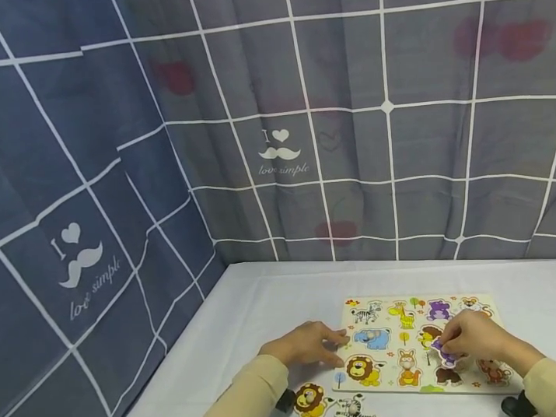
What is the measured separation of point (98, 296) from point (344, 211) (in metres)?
0.484

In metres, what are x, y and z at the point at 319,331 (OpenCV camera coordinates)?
(0.067, 0.225, 0.583)

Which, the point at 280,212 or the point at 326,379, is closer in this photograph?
the point at 326,379

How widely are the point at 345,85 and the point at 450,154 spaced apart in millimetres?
245

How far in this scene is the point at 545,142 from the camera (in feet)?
1.874

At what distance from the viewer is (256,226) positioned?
2.894 ft

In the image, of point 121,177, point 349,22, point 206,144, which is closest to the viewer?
point 349,22

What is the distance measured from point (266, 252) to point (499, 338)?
59.7 centimetres

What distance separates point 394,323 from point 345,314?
0.330 feet

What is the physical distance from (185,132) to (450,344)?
2.196 ft

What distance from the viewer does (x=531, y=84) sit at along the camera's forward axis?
54.2 centimetres

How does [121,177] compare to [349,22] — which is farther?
[121,177]

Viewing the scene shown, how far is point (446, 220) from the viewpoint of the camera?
28.65 inches

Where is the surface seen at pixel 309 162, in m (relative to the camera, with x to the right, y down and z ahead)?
(0.067, -0.107, 0.747)

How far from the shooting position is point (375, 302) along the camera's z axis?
2.323 ft

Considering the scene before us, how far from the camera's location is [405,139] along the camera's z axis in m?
0.661

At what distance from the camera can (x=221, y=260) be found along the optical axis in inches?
37.60

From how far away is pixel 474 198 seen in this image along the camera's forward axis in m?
0.676

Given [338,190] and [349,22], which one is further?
[338,190]

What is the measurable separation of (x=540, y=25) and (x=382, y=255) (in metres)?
0.572

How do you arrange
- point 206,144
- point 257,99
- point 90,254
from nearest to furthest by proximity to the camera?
point 90,254 < point 257,99 < point 206,144

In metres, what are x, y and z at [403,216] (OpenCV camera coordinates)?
(0.275, 0.018, 0.757)

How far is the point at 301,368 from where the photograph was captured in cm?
61.1
